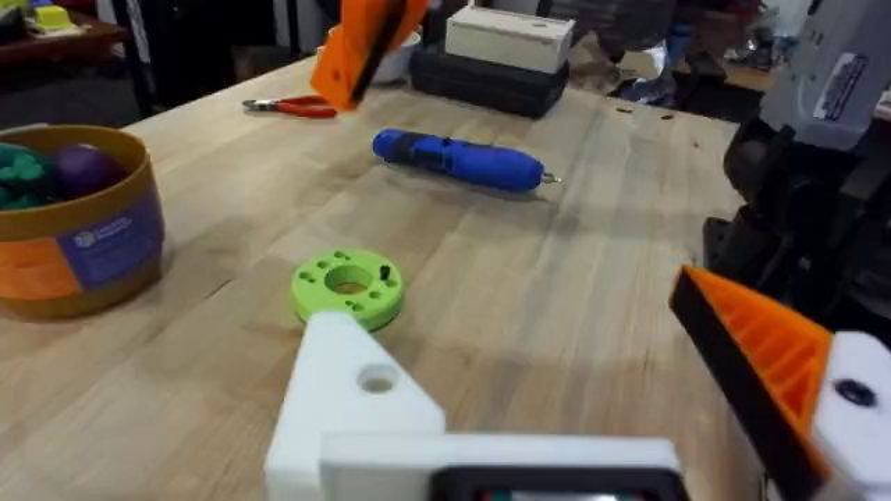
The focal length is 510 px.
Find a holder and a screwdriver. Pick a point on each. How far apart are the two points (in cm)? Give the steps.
Holder: pixel (315, 291), depth ≈ 39.2 cm
Screwdriver: pixel (458, 156), depth ≈ 58.0 cm
Difference across the image ≈ 18.4 cm
Depth difference = 58.0 - 39.2 = 18.8 cm
Total distance = √(difference across the image² + depth difference²) = √(18.4² + 18.8²) = 26.3 cm
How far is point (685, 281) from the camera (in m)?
0.209
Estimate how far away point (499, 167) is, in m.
0.570
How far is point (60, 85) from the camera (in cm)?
296.3
